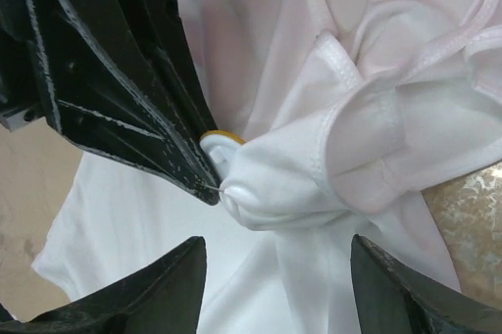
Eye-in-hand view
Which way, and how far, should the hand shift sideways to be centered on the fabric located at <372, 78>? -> 35 mm to the right
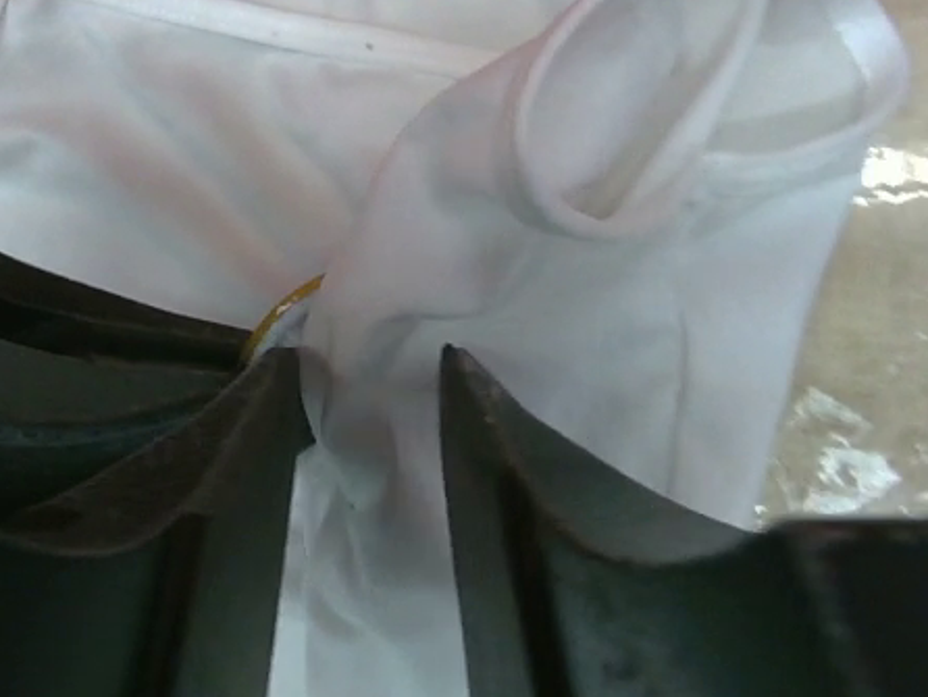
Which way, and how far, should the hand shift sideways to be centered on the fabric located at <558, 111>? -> 36 mm to the right
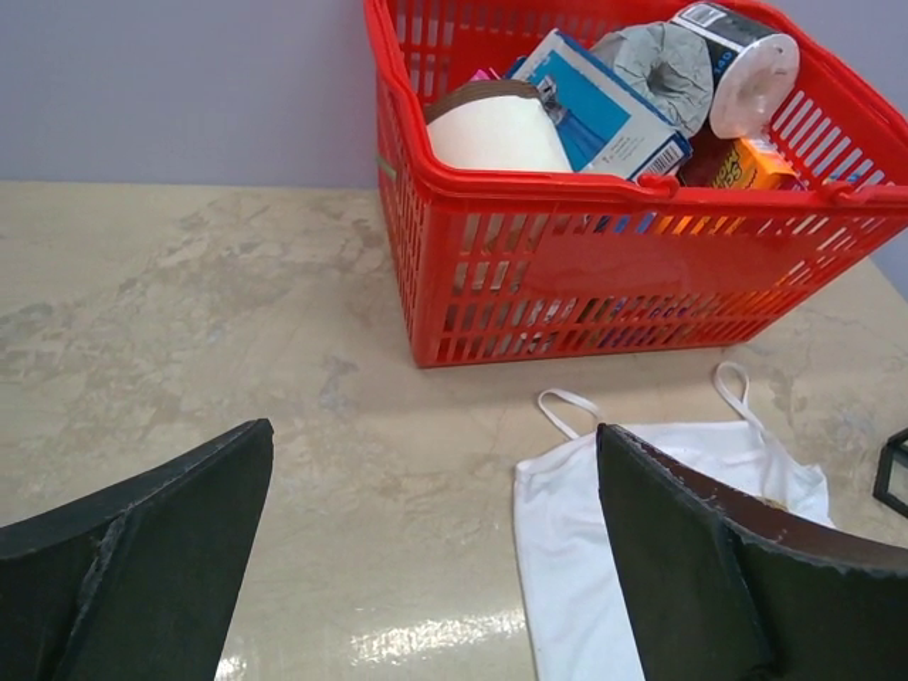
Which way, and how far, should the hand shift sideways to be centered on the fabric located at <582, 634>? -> 95 mm to the right
